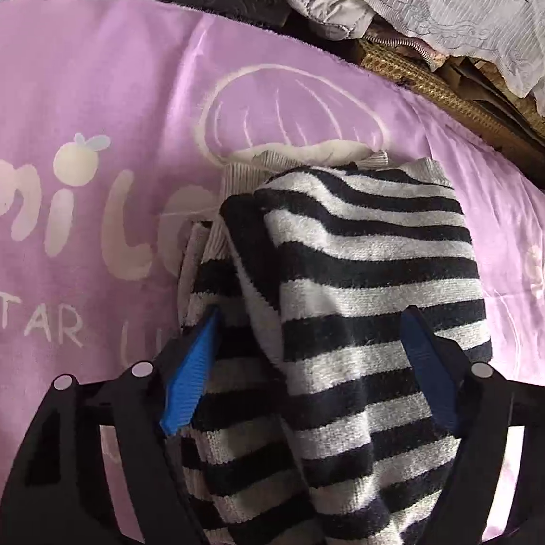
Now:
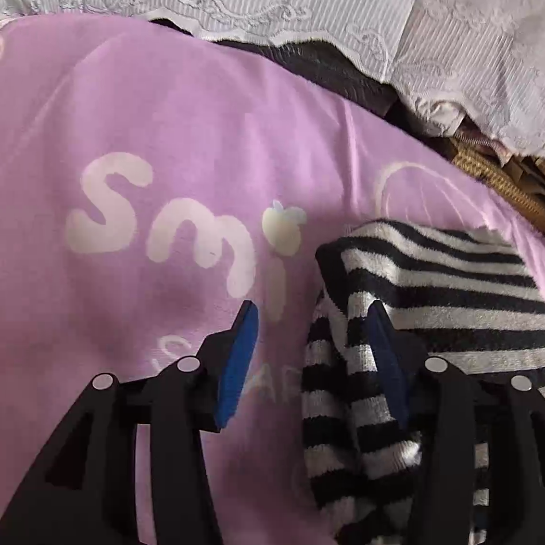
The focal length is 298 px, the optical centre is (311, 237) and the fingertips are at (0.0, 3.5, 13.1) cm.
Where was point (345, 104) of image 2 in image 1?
[205, 18]
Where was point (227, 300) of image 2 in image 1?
[12, 244]
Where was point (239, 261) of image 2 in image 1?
[27, 206]
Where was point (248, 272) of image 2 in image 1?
[33, 214]
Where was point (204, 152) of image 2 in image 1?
[22, 110]
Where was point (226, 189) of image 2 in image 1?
[31, 139]
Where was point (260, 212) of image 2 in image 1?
[55, 151]
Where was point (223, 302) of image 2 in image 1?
[8, 246]
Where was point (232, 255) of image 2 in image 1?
[21, 201]
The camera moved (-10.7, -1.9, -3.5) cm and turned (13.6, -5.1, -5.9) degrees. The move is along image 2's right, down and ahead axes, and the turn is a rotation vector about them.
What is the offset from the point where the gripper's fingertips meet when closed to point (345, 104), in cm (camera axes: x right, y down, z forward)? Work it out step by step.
Match in image 1: (205, 18)
Lens distortion: too large to triangulate
Depth ≈ 31.9 cm
Right of the camera ≈ 3.9 cm
Down from the camera ≈ -15.3 cm
Offset = (right, down, depth) − fingertips = (3.9, -15.3, 31.9) − (0.0, 3.5, 13.1) = (3.9, -18.8, 18.8) cm
If I closed now, would that point be between the fingertips? no
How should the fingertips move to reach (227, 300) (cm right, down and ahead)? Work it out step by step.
Match in image 1: (12, 244)
Lens distortion: too large to triangulate
Depth ≈ 14.1 cm
Right of the camera ≈ -4.2 cm
Down from the camera ≈ 3.2 cm
Offset = (right, down, depth) − fingertips = (-4.2, 3.2, 14.1) − (0.0, 3.5, 13.1) = (-4.2, -0.3, 1.0) cm
If I closed now, would that point be between the fingertips? maybe
